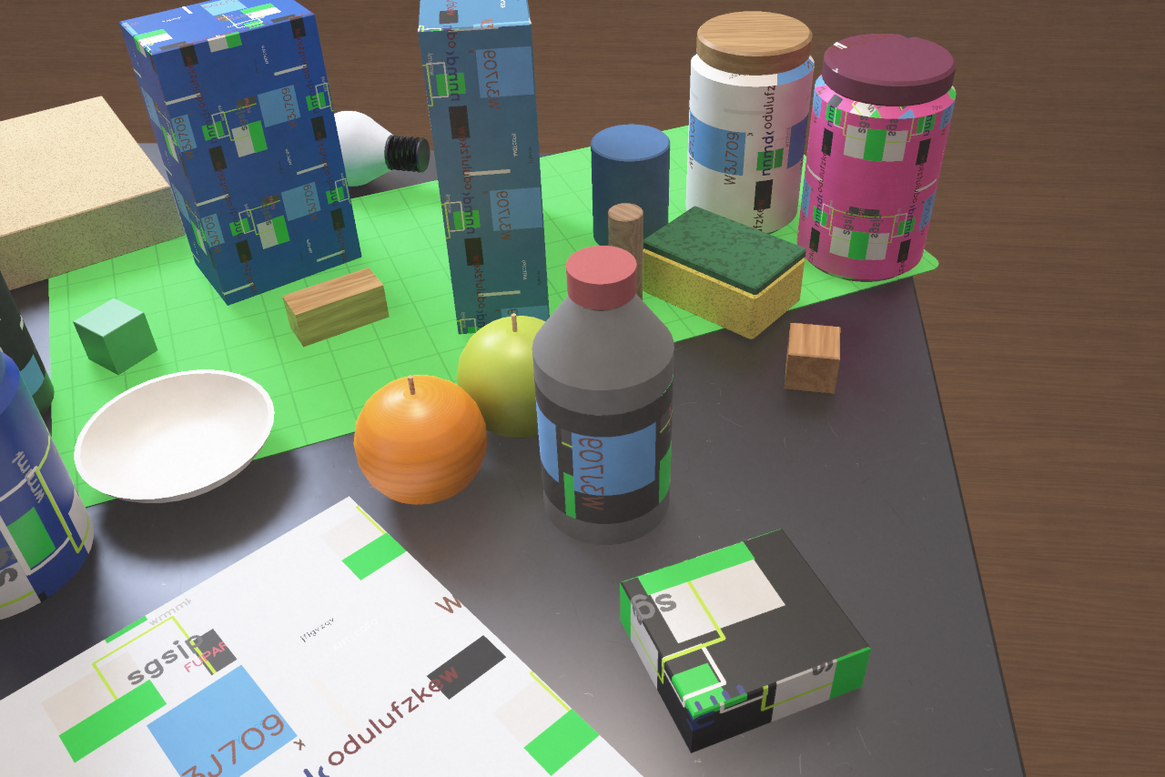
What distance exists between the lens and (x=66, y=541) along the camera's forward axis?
1.594 ft

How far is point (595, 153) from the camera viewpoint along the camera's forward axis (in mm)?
673

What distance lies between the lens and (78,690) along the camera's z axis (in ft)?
1.484

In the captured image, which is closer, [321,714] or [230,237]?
[321,714]

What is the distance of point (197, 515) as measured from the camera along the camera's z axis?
0.532 m

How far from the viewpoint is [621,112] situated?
249.8cm

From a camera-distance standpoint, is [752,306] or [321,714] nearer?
[321,714]

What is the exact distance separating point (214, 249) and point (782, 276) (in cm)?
35.0

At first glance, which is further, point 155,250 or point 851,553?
point 155,250

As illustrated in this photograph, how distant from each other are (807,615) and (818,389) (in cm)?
18.3

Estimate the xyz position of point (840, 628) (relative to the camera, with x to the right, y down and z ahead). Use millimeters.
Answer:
(107, 99, 431)

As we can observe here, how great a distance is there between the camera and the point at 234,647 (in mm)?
467

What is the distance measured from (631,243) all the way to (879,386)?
0.541 ft

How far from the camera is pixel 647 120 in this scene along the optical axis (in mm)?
2460

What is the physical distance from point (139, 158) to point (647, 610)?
20.97 inches

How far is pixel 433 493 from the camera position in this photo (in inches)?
19.94

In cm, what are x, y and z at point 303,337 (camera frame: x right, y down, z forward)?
(-17.0, -3.1, 63.3)

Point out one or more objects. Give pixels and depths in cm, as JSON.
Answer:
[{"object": "box", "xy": [741, 638], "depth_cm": 42.9}, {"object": "jar", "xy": [749, 117], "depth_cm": 65.5}]
